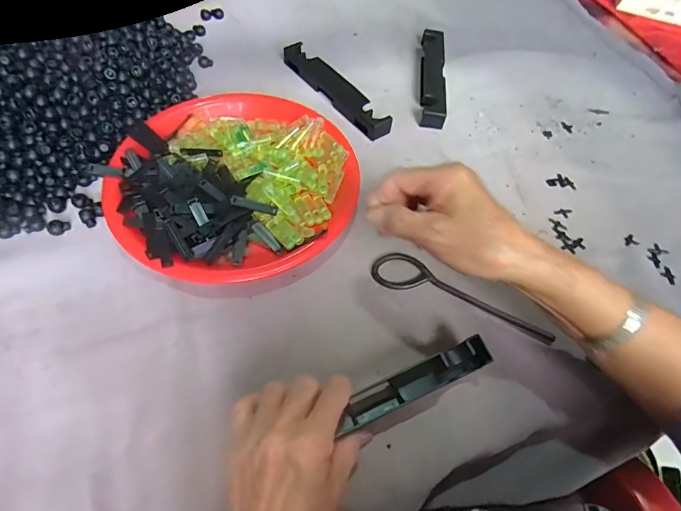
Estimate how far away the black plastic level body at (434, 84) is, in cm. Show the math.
Endpoints: (434, 30), (432, 128)
Physical size ≈ 13.5 cm
Size in the image = √((434 - 432)² + (128 - 30)²) = 98 px
Focal length ≈ 420 px
Depth = focal length · physical size / size in the image = 420 · 13.5 / 98 = 57.9 cm
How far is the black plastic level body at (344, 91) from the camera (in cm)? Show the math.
Endpoints: (285, 47), (387, 134)
Physical size ≈ 17.7 cm
Size in the image = √((387 - 285)² + (134 - 47)²) = 134 px
Depth = focal length · physical size / size in the image = 420 · 17.7 / 134 = 55.5 cm
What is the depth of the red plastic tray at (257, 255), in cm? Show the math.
Endpoints: (101, 188), (361, 188)
Physical size ≈ 27.9 cm
Size in the image = 361 - 101 = 260 px
Depth = focal length · physical size / size in the image = 420 · 27.9 / 260 = 45.1 cm
